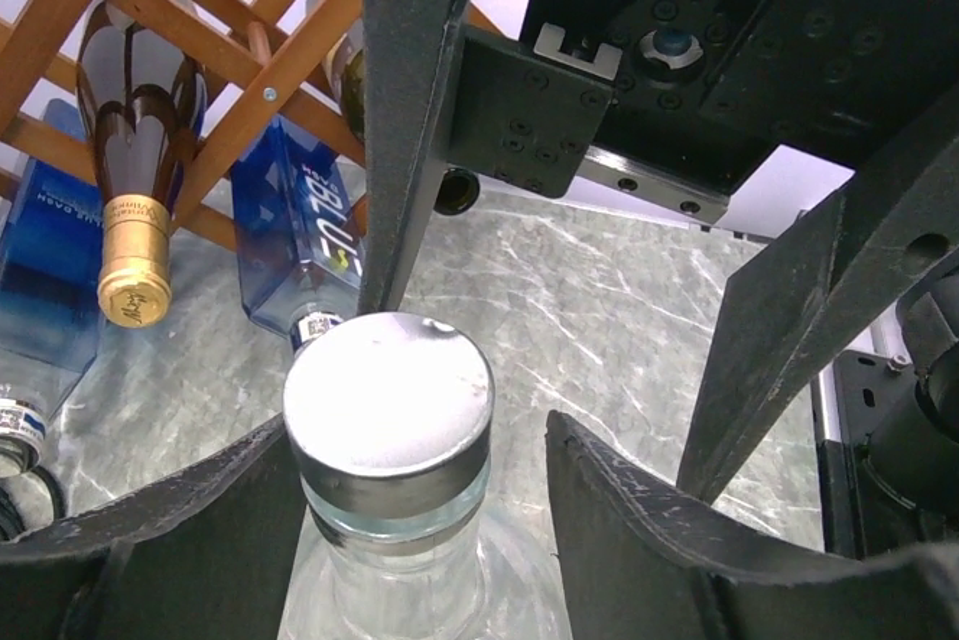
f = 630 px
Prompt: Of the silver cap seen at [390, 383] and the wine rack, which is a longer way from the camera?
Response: the wine rack

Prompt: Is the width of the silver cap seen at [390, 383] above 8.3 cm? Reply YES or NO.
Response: NO

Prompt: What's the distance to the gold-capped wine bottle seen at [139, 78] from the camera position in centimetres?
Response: about 36.1 cm

